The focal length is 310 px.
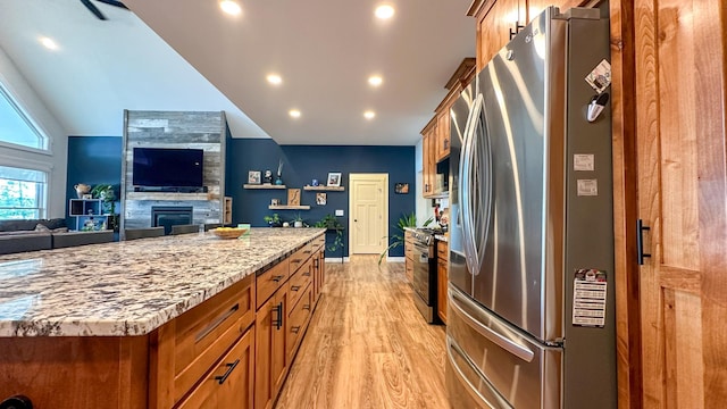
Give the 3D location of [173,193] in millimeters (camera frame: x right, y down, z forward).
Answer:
(-4039, -229, 6500)

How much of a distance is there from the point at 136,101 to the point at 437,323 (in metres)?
7.24

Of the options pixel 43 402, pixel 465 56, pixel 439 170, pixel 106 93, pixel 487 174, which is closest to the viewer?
pixel 43 402

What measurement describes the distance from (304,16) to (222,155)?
197 inches

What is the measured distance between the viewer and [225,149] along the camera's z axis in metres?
6.70

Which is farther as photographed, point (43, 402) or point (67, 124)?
point (67, 124)

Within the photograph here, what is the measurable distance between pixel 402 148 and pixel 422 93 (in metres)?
3.26

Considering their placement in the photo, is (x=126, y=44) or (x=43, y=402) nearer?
(x=43, y=402)

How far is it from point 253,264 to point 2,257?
4.04 feet

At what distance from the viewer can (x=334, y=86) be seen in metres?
3.67

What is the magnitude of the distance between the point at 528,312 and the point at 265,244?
1428 mm

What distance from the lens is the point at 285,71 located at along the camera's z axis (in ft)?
10.6

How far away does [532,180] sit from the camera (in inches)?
40.4

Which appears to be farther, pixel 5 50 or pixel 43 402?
pixel 5 50

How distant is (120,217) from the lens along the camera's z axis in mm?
6508

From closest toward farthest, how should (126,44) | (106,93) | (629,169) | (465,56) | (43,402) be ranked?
(43,402)
(629,169)
(465,56)
(126,44)
(106,93)

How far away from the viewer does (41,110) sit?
6332mm

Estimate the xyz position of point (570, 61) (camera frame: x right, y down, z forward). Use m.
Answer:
(0.66, -0.45, 0.97)

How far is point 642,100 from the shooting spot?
0.88m

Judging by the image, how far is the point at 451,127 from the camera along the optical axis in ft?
6.07

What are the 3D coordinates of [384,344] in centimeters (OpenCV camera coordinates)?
(17, 117, 254)

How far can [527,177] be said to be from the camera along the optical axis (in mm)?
1043

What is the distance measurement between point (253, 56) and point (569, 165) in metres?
2.89
